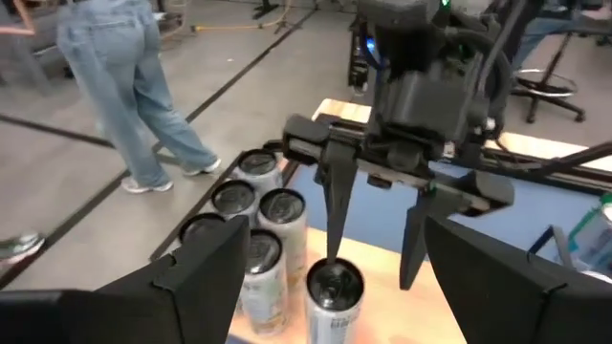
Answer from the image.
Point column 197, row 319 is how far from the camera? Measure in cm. 6.8
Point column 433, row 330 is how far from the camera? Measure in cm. 41.6
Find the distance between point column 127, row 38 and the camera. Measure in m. 1.259
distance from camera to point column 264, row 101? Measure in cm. 274.3
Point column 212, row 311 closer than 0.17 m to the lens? Yes
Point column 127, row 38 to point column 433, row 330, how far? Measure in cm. 146.1
